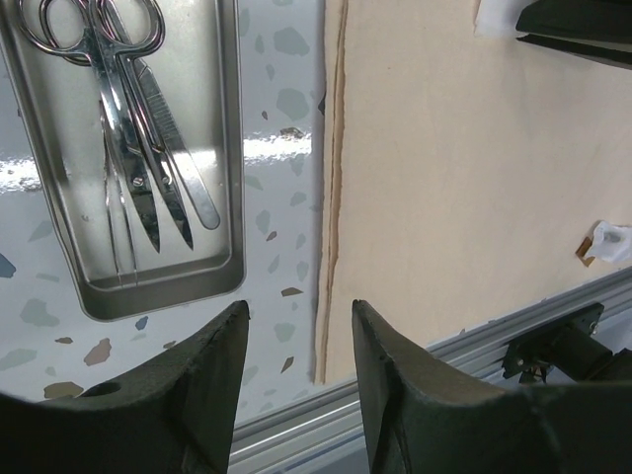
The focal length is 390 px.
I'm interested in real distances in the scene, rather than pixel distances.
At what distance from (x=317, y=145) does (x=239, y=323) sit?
15.0 centimetres

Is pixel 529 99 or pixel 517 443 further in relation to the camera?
pixel 529 99

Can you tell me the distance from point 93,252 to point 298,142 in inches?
5.25

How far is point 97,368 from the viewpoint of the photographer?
0.813 feet

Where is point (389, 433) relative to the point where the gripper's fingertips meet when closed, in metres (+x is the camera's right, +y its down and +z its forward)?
(0.021, 0.013, -0.075)

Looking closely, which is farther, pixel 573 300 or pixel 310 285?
pixel 573 300

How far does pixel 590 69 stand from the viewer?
32.5 cm

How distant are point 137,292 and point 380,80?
0.643 feet

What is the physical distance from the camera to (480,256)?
37.9 centimetres

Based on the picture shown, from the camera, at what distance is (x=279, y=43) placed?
0.207 meters

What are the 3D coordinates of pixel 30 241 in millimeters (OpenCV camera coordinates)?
(-150, 1, 195)

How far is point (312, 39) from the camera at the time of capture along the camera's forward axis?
21.2 cm

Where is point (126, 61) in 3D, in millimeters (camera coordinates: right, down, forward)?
(-91, -83, 177)

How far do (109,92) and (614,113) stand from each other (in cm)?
43.4

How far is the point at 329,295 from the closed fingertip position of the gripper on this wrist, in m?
0.159

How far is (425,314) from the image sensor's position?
0.383 metres

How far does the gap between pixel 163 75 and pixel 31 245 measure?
0.111 meters

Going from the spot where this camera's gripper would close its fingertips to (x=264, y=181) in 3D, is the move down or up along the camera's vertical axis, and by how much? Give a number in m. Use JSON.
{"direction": "up", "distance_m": 0.061}

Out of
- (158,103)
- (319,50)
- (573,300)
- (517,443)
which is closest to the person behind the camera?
(517,443)

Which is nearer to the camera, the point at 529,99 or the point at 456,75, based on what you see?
the point at 456,75

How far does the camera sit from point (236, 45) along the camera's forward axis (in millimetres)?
197

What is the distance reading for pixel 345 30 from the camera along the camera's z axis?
0.213 meters

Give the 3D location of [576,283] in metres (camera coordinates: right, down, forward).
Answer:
(0.343, 0.059, 0.515)

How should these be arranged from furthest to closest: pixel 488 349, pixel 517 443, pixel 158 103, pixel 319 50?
pixel 488 349 → pixel 319 50 → pixel 158 103 → pixel 517 443

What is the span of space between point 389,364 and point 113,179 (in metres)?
0.178

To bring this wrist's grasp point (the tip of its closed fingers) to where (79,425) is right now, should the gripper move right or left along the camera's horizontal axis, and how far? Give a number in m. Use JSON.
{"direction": "left", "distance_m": 0.020}

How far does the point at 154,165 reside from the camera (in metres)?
0.204
